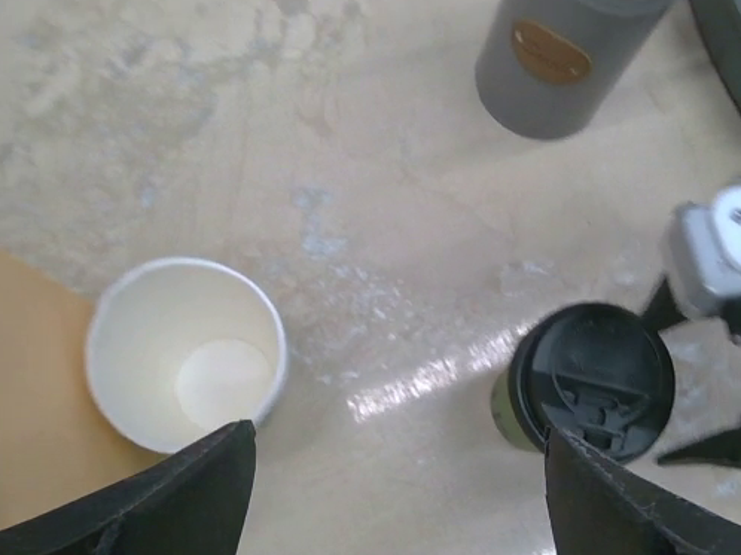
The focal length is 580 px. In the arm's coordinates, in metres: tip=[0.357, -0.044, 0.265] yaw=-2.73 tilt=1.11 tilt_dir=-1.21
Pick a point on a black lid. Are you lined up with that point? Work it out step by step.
Black lid: at (589, 372)
Going straight down, the gripper lands at: (375, 473)
Error right in the picture ≈ 0.108 m
Error up in the picture ≈ 0.047 m
Picture right, in the arm's axes = (cos(yaw), sin(yaw)) = (cos(-2.73), sin(-2.73)) = (-0.916, -0.400)
Picture up, in the arm's axes = (-sin(yaw), cos(yaw)) = (0.400, -0.916)
Move = error right × picture right + error up × picture up = 0.108 × (-0.916, -0.400) + 0.047 × (0.400, -0.916) = (-0.080, -0.086) m
New position = tip + move = (0.357, -0.044) + (-0.080, -0.086) = (0.277, -0.130) m
Length of the move = √((-0.080)² + (-0.086)²) = 0.117 m
Lined up (within 0.02 m)? 0.117 ≥ 0.02, so no
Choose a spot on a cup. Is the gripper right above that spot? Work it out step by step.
Cup: at (186, 342)
Going straight down, the gripper lands at: (375, 473)
Error right in the picture ≈ -0.117 m
Error up in the picture ≈ 0.076 m
Picture right, in the arm's axes = (cos(yaw), sin(yaw)) = (cos(-2.73), sin(-2.73)) = (-0.916, -0.400)
Picture up, in the arm's axes = (-sin(yaw), cos(yaw)) = (0.400, -0.916)
Move = error right × picture right + error up × picture up = -0.117 × (-0.916, -0.400) + 0.076 × (0.400, -0.916) = (0.138, -0.023) m
New position = tip + move = (0.357, -0.044) + (0.138, -0.023) = (0.495, -0.067) m
Length of the move = √(0.138² + (-0.023)²) = 0.140 m
Lined up (within 0.02 m)? 0.140 ≥ 0.02, so no
